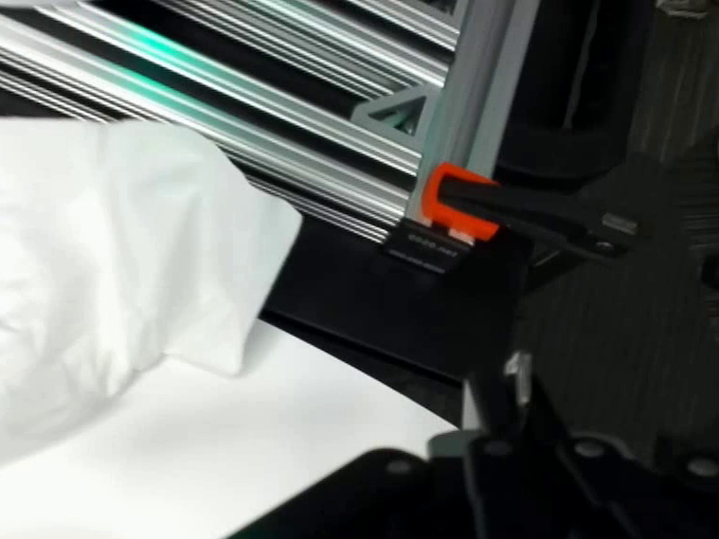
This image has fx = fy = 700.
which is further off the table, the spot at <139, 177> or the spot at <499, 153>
Of the spot at <139, 177> and the spot at <499, 153>, the spot at <139, 177> is higher.

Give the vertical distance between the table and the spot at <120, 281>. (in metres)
Measured up from the table, the spot at <120, 281> is at 0.029 metres.

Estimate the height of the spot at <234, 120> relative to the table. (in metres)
The spot at <234, 120> is 0.037 metres above the table.

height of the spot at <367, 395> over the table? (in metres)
Measured up from the table, the spot at <367, 395> is at 0.000 metres.

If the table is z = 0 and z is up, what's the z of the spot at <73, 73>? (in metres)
Measured up from the table, the spot at <73, 73> is at 0.036 metres.

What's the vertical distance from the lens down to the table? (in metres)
The camera is 0.330 metres above the table.

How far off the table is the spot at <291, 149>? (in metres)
Measured up from the table, the spot at <291, 149> is at 0.036 metres.

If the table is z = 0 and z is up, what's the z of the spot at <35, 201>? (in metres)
Relative to the table, the height of the spot at <35, 201> is 0.039 metres.

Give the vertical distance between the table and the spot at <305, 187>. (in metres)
Measured up from the table, the spot at <305, 187> is at 0.028 metres.

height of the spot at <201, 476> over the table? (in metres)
Relative to the table, the height of the spot at <201, 476> is 0.000 metres.

